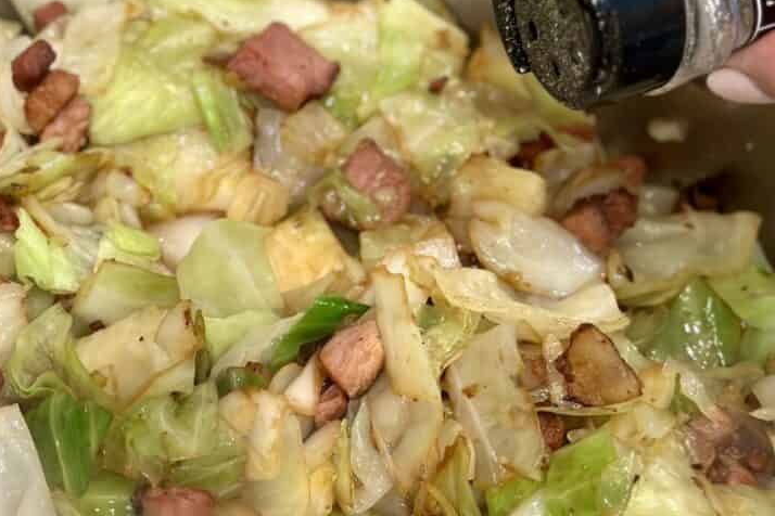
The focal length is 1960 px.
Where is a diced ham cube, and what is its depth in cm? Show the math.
Location: (282, 67)
Edge pixels: (237, 51), (330, 85)
Size in pixels = sqrt((330 - 237)^2 + (85 - 51)^2) = 99 px
Actual size: about 2.4 cm
Distance from the camera = focal length * actual size / size in pixels = 1960 * 2.4 / 99 = 47.5 cm
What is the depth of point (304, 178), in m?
0.471
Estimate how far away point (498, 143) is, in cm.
47.4
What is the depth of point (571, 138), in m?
0.481
